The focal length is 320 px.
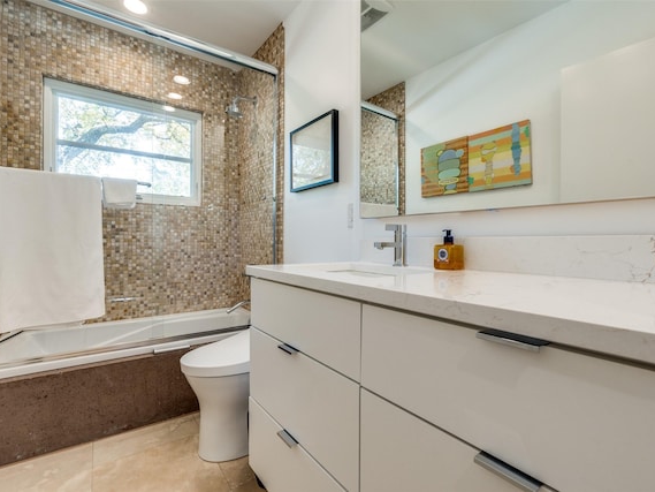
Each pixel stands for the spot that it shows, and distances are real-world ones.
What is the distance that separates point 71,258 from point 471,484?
207cm

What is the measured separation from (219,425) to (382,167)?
1.37 m

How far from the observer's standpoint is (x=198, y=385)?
4.53 ft

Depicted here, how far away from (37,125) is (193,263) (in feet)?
4.16

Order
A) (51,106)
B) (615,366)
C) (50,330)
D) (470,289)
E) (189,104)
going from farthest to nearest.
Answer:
(189,104) > (51,106) > (50,330) > (470,289) > (615,366)

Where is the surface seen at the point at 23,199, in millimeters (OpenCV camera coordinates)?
(-1540, -234, 1617)

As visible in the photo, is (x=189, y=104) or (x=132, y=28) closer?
(x=132, y=28)

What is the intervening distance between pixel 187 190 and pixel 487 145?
2.14m

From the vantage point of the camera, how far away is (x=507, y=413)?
464 millimetres

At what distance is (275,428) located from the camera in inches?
41.0

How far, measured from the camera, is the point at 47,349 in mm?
1702

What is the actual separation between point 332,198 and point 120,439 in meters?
1.60

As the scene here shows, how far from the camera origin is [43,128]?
1996mm

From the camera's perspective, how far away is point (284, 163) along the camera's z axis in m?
2.10

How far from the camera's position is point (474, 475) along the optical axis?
1.65 ft

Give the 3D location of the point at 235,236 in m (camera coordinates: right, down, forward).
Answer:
(-0.76, -0.08, 2.62)

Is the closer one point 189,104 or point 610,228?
point 610,228

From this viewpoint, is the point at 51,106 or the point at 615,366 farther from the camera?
the point at 51,106

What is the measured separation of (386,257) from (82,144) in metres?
2.13

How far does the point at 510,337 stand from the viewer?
0.46 meters

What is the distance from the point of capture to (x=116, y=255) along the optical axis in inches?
86.7

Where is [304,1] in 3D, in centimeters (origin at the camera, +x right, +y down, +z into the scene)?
(-13, -144, 187)

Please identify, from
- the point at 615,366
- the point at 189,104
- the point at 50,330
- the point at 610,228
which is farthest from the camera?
the point at 189,104
